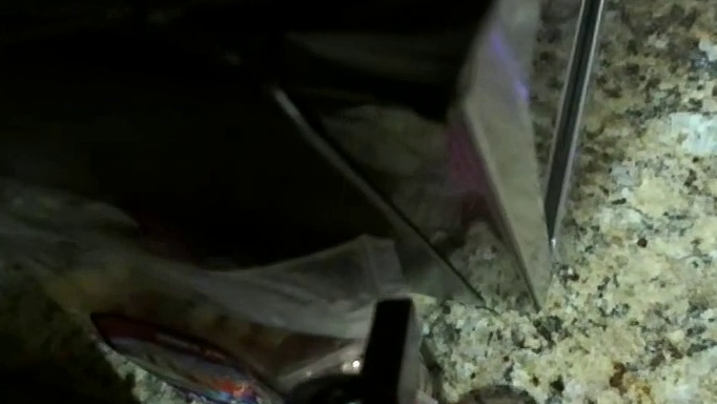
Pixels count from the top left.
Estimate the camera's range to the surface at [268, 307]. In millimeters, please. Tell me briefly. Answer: The surface at [268, 307] appears at a camera distance of 189 mm.
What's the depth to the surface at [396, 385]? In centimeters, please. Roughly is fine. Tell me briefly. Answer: The z-distance from the camera to the surface at [396, 385] is 12 cm.
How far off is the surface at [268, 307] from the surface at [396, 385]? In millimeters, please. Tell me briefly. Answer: The distance separating the surface at [396, 385] and the surface at [268, 307] is roughly 71 mm.
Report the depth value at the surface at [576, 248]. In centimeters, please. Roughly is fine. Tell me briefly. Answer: The z-distance from the camera to the surface at [576, 248] is 38 cm.
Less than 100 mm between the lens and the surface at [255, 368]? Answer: no
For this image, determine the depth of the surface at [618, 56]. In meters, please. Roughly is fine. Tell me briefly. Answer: From the lens, the surface at [618, 56] is about 0.40 m away.
